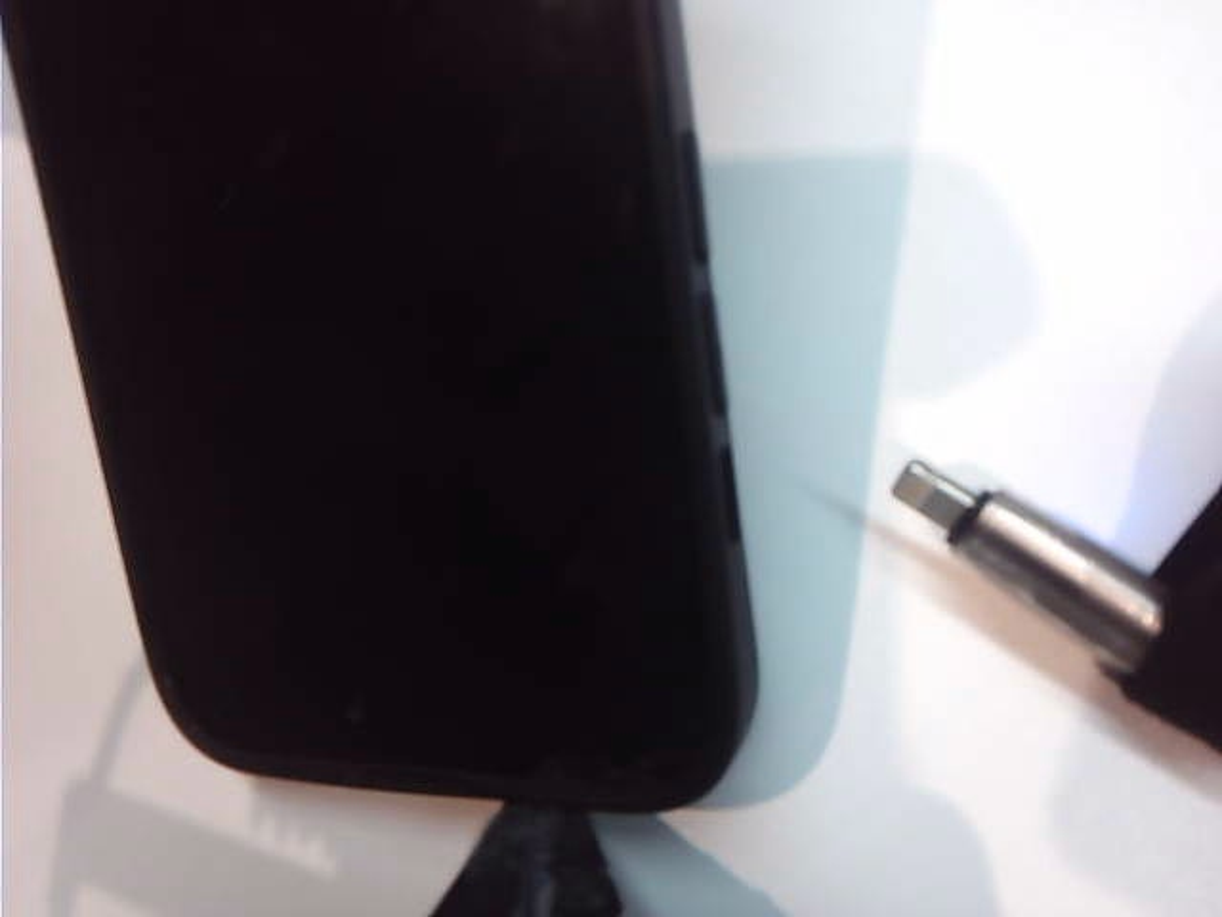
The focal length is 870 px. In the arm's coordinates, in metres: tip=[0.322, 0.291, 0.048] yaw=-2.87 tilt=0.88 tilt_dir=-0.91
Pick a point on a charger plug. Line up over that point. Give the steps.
Charger plug: at (1024, 554)
Going straight down, the gripper lands at: (549, 791)
Gap right in the picture ≈ 0.051 m
Gap up in the picture ≈ 0.025 m
Picture right, in the arm's axes = (cos(yaw), sin(yaw)) = (cos(-2.87), sin(-2.87)) = (-0.963, -0.268)
Picture up, in the arm's axes = (-sin(yaw), cos(yaw)) = (0.268, -0.963)
Move = gap right · picture right + gap up · picture up = 0.051 · (-0.963, -0.268) + 0.025 · (0.268, -0.963) = (-0.042, -0.038) m
New position = tip + move = (0.322, 0.291) + (-0.042, -0.038) = (0.280, 0.253) m
Distance to move = √((-0.042)² + (-0.038)²) = 0.057 m
Lined up before moving (within 0.02 m)? 0.057 ≥ 0.02, so no
